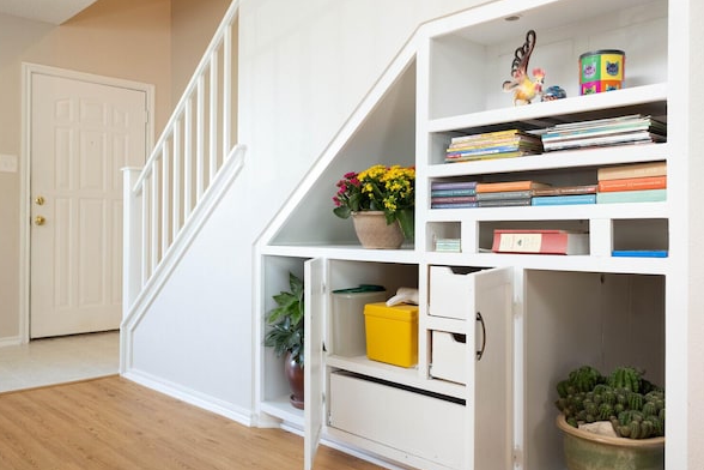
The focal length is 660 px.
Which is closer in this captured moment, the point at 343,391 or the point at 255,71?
the point at 343,391

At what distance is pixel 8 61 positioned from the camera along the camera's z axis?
15.1 ft

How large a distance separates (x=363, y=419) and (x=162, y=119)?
151 inches

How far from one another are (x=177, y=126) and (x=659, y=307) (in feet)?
7.91

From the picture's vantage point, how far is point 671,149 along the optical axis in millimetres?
1631

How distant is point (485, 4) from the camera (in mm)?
2026

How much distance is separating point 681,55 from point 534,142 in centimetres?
51

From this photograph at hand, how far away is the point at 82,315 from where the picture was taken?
500cm

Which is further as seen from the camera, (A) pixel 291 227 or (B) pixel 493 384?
(A) pixel 291 227

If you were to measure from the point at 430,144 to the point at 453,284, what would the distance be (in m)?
0.47

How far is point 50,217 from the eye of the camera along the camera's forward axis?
15.9ft

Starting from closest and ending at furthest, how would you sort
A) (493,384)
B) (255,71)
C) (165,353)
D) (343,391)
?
(493,384) → (343,391) → (255,71) → (165,353)

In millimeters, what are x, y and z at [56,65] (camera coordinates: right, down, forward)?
(-2170, -1246, 4843)

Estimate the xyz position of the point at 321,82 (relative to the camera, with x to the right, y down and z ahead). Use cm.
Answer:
(-12, -59, 255)

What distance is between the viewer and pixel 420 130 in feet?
7.17

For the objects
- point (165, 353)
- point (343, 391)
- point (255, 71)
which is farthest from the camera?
point (165, 353)

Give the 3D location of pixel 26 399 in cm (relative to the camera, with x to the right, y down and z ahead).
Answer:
(-158, 80, 320)

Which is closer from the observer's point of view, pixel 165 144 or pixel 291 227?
pixel 291 227

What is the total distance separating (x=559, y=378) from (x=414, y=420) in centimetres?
49

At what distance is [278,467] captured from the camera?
7.76ft

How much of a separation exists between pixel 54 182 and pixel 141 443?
2.90m

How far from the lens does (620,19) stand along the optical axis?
2.11 meters

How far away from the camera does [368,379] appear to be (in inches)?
97.0
